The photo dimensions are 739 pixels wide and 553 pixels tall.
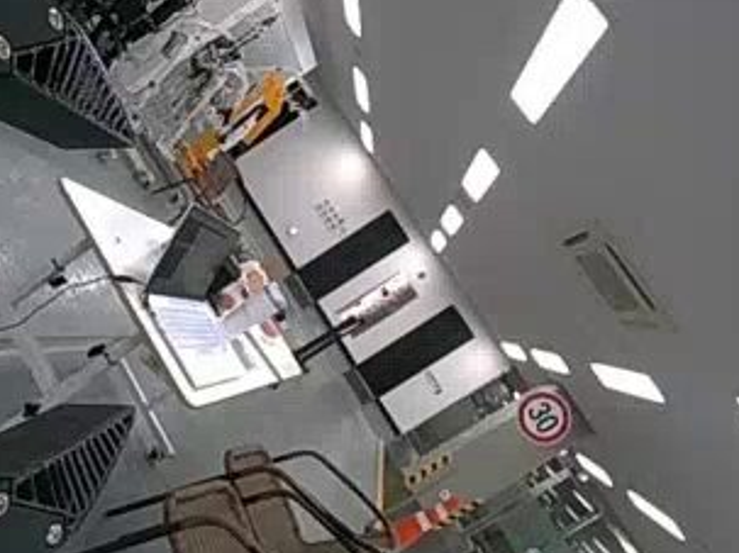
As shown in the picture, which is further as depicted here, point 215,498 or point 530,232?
point 530,232

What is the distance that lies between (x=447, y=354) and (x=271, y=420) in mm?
6168

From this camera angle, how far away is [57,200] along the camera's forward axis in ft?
8.972

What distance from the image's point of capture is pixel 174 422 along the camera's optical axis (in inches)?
99.13

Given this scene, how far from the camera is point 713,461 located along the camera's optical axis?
15.631 feet

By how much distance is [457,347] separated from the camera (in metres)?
9.819

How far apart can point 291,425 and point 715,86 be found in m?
3.606

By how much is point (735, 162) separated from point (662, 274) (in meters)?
1.272

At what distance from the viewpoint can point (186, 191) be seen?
17.075 feet

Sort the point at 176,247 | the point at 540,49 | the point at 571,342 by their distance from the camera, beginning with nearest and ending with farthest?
1. the point at 176,247
2. the point at 540,49
3. the point at 571,342

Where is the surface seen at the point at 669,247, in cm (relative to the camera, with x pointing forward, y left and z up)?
(335.5, -179.6, 17.8)

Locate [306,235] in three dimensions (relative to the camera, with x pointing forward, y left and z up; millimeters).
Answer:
(8954, 1097, 706)

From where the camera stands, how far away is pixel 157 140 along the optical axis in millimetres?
5378

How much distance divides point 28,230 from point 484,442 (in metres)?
7.024

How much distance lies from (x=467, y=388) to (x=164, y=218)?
6.946 m

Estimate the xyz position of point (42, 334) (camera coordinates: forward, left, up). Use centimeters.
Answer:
(194.3, 127.2, -22.9)

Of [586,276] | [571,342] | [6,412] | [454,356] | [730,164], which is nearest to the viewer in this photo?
[6,412]

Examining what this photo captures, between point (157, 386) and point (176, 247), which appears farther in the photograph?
point (157, 386)

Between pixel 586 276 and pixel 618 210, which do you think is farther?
pixel 586 276

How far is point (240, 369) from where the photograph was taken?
1.443 m

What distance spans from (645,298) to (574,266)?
0.846 m

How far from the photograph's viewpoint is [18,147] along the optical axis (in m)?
2.670

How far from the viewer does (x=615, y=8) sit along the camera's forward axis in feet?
8.293
